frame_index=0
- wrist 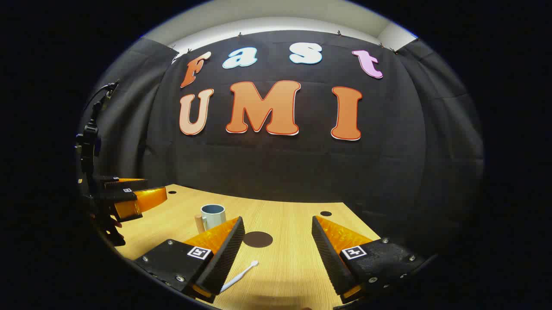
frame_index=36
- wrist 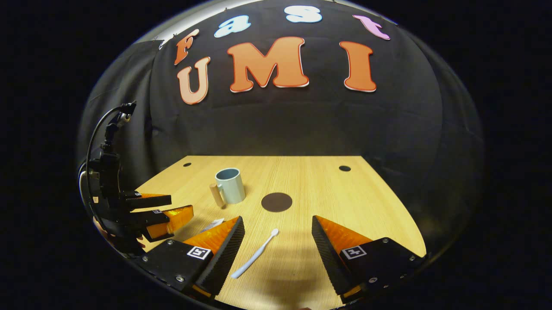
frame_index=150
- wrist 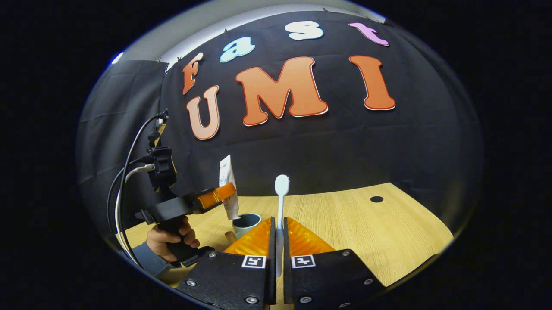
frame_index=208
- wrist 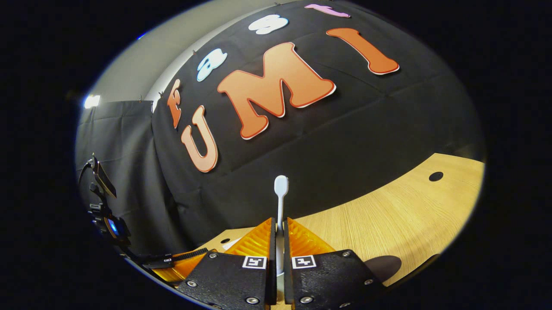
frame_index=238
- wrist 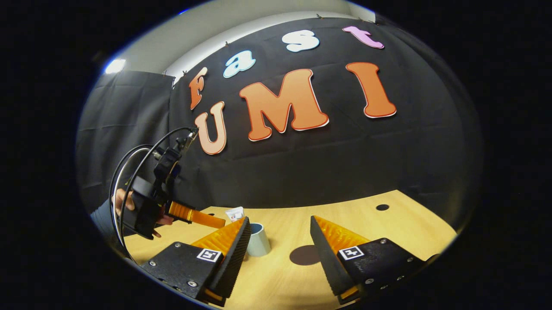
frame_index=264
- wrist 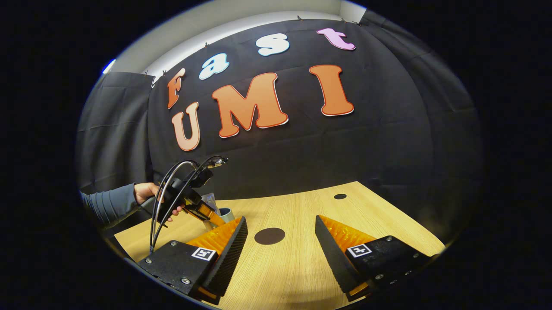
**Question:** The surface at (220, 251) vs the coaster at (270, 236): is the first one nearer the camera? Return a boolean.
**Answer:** true

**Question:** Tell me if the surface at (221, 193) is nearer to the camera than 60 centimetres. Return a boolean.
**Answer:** false

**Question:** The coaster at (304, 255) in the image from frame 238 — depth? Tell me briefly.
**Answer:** Its depth is about 25.9 centimetres.

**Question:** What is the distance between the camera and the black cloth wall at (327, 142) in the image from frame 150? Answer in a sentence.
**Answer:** The camera is 50.4 centimetres from the black cloth wall at (327, 142) in the image from frame 150.

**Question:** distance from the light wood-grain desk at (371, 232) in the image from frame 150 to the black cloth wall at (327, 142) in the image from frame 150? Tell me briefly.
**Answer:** Somewhere around 39.2 centimetres.

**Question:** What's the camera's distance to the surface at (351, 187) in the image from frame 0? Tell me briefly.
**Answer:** It's about 59.5 centimetres away.

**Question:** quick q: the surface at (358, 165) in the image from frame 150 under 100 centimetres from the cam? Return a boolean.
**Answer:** true

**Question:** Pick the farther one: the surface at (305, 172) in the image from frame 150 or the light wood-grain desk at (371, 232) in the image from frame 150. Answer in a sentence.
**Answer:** That would be the surface at (305, 172) in the image from frame 150.

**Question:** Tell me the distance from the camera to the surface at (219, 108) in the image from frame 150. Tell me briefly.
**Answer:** Maybe 61.7 centimetres.

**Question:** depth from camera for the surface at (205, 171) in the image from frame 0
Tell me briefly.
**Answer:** I'd estimate 70.3 centimetres.

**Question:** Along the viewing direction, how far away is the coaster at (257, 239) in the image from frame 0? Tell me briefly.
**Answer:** Estimated at 33.4 centimetres.

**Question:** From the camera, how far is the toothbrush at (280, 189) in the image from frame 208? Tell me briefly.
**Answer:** Its depth is about 15.6 centimetres.

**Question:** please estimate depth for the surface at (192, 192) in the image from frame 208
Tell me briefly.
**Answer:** It's roughly 69.9 centimetres from the lens.

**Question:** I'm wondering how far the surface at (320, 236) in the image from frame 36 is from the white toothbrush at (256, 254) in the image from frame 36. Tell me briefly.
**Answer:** The distance is about 18.3 centimetres.

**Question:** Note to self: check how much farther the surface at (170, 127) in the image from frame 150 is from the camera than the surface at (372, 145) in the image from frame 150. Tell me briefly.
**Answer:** My estimate is 35.3 centimetres.

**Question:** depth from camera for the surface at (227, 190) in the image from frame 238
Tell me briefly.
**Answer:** That's 74.0 centimetres.

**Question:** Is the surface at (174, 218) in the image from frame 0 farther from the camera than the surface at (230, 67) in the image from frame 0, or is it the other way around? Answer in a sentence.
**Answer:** The surface at (230, 67) in the image from frame 0 is the farther one.

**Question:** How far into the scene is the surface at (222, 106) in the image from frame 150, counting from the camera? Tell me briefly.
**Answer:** 61.0 centimetres from the camera.

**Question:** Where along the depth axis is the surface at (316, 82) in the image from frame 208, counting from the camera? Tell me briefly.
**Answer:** Estimated at 34.4 centimetres.

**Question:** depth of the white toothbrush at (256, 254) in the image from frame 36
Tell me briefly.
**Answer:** About 20.3 centimetres.

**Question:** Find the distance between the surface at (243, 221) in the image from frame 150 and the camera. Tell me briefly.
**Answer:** Somewhere near 31.9 centimetres.

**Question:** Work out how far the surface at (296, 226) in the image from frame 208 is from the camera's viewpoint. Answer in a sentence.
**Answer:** The surface at (296, 226) in the image from frame 208 sits about 12.1 centimetres away.

